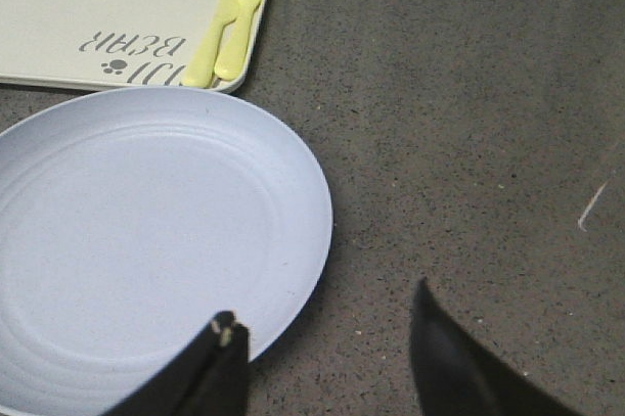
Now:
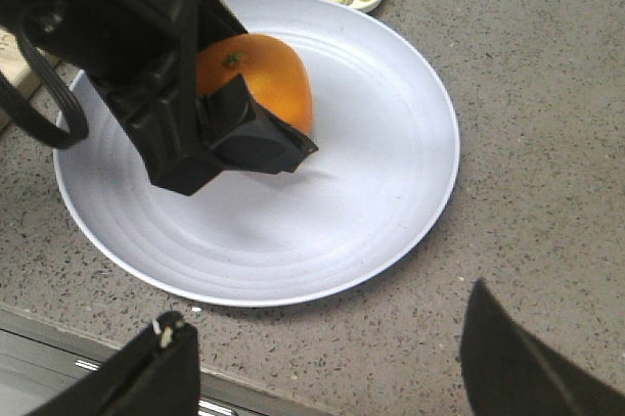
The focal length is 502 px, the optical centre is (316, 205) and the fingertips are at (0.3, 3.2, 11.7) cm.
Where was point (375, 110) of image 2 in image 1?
[252, 182]
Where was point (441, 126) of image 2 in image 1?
[314, 187]
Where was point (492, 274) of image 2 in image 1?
[388, 320]
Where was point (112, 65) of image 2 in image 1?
out of view
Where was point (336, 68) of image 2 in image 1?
[208, 149]
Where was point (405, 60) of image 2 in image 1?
[273, 131]
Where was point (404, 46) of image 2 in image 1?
[270, 119]
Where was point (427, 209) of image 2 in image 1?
[311, 271]
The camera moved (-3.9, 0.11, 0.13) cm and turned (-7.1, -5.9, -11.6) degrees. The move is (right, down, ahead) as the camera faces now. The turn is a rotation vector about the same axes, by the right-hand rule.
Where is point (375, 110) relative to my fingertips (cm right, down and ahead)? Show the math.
In image 1: (252, 182)
Lens distortion: small
Corrected for the turn = (252, 182) rotated by (7.1, 5.9, 11.6) degrees = (315, 112)
Shift in x = 315 - 375 = -60 px
Pixels from centre = 315 - 316 = -1 px
Depth = (focal length * move right - pixels from centre * move ahead) / shift = (502 * (-3.9) - (-1) * 0.13) / (-60) = (-1957.8 - (-0.13)) / (-60) = -1957.67 / (-60) = 32.6 cm
Right of the camera = (x - centre x) * depth / focal length = (375 - 316) * 32.6 / 502 = 3.8 cm
Down from the camera = (y - centre y) * depth / focal length = (110 - 205) * 32.6 / 502 = -6.2 cm
From the fingertips = (right, down, depth) - fingertips = (3.8, -6.2, 32.6) - (0.3, 3.2, 11.7) = (3.5, -9.4, 20.9) cm
Between the fingers? no
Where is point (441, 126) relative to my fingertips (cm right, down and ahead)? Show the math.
In image 1: (314, 187)
Lens distortion: small
Corrected for the turn = (314, 187) rotated by (7.1, 5.9, 11.6) degrees = (376, 129)
Shift in x = 376 - 441 = -65 px
Pixels from centre = 376 - 316 = 60 px
Depth = (focal length * move right - pixels from centre * move ahead) / shift = (502 * (-3.9) - 60 * 0.13) / (-65) = (-1957.8 - 7.8) / (-65) = -1965.6 / (-65) = 30.2 cm
Right of the camera = (x - centre x) * depth / focal length = (441 - 316) * 30.2 / 502 = 7.5 cm
Down from the camera = (y - centre y) * depth / focal length = (126 - 205) * 30.2 / 502 = -4.8 cm
From the fingertips = (right, down, depth) - fingertips = (7.5, -4.8, 30.2) - (0.3, 3.2, 11.7) = (7.2, -8.0, 18.5) cm
Between the fingers? no
